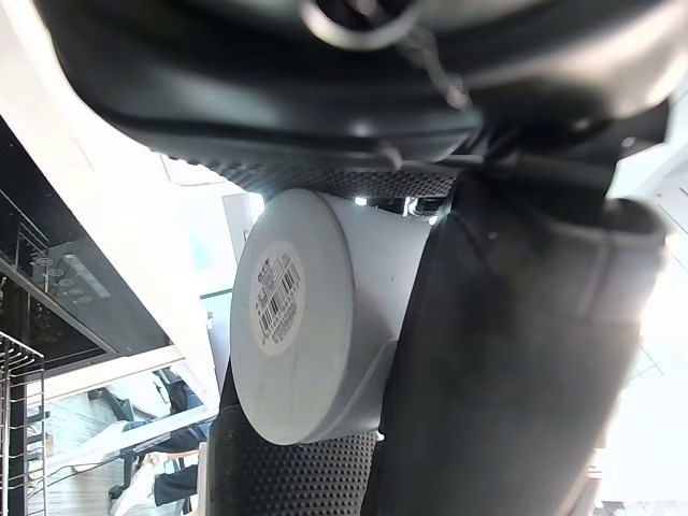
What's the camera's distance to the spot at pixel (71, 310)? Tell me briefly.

That's 509 millimeters.

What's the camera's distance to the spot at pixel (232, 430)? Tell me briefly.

That's 122 millimeters.

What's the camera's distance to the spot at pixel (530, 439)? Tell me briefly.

That's 54 millimeters.

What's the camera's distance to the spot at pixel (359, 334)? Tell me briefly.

That's 65 millimeters.

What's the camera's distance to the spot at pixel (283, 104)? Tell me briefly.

That's 45 millimeters.

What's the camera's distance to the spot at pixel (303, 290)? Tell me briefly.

That's 75 millimeters.

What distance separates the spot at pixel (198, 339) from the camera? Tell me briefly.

Looks like 693 millimeters.

